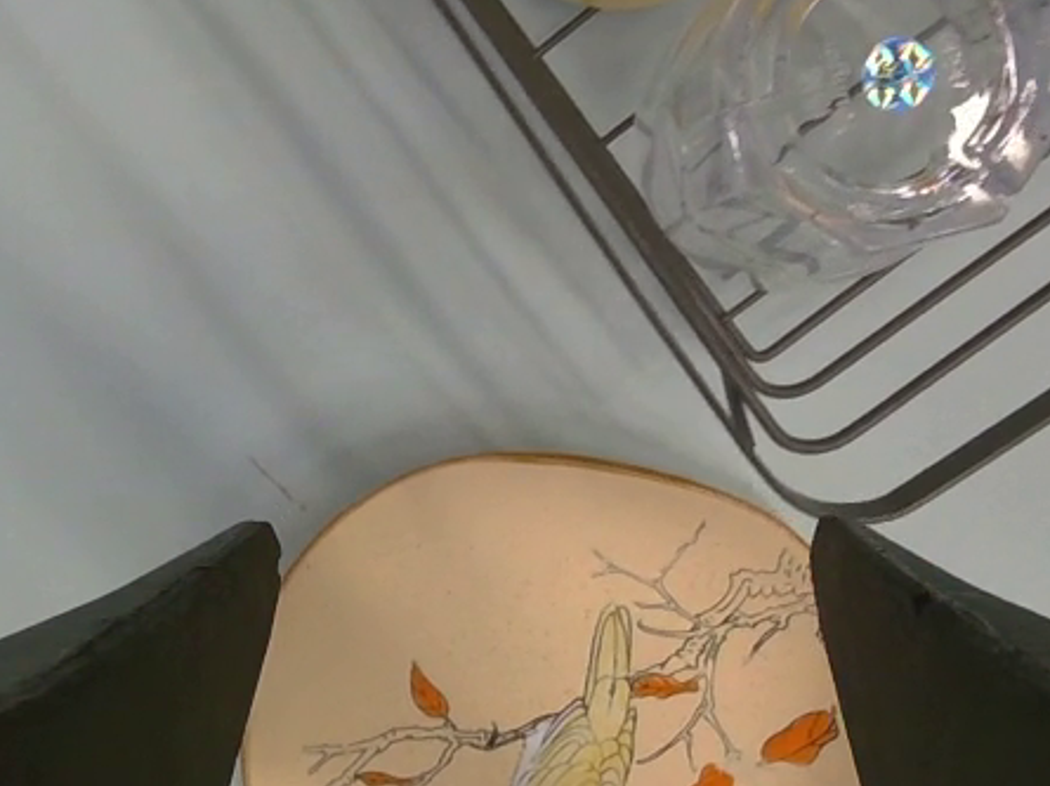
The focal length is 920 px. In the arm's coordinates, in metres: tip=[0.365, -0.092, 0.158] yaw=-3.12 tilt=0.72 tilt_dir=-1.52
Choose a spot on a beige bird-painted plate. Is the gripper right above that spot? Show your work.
Beige bird-painted plate: pixel (548, 751)
Going straight down, the gripper lands at: (558, 400)
Error right in the picture ~ -0.005 m
Error up in the picture ~ -0.117 m
Picture right, in the arm's axes = (cos(yaw), sin(yaw)) = (cos(-3.12), sin(-3.12)) = (-1.000, -0.022)
Picture up, in the arm's axes = (-sin(yaw), cos(yaw)) = (0.022, -1.000)
Move = error right * picture right + error up * picture up = -0.005 * (-1.000, -0.022) + (-0.117) * (0.022, -1.000) = (0.002, 0.117) m
Goal = tip + move = (0.365, -0.092) + (0.002, 0.117) = (0.367, 0.025) m
Distance to move = sqrt(0.002**2 + 0.117**2) = 0.117 m
Lined up (within 0.02 m)? 0.117 >= 0.02, so no
